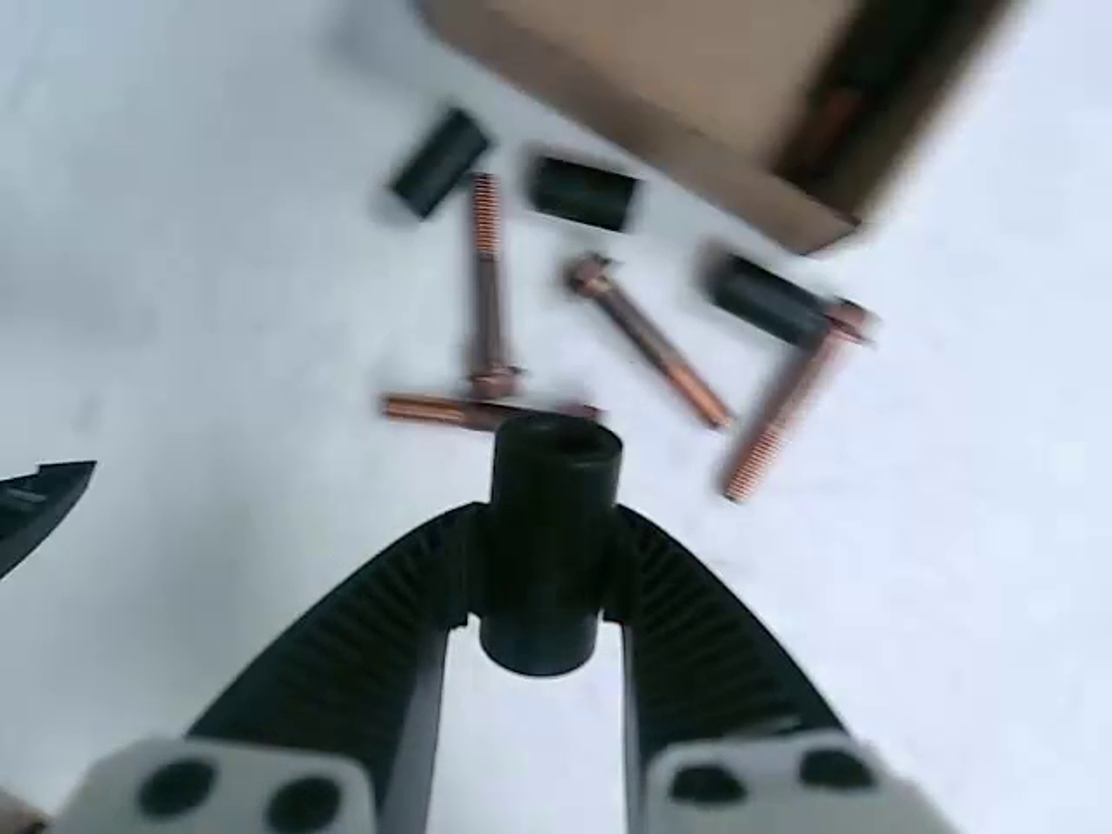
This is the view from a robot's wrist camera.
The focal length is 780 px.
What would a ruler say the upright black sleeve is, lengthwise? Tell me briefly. Looks like 4.3 cm.
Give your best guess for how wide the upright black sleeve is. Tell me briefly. Probably around 2.2 cm.
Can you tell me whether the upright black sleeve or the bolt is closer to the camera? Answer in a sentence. The upright black sleeve is nearer the lens.
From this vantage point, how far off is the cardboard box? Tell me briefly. Estimated at 25.2 cm.
